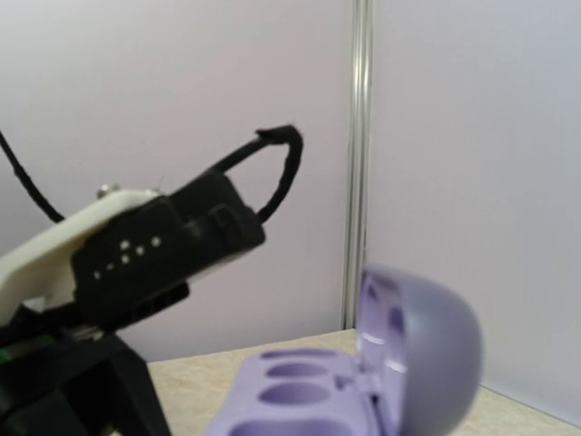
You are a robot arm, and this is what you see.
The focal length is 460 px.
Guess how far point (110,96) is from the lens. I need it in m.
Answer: Approx. 0.710 meters
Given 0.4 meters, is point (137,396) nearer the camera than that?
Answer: Yes
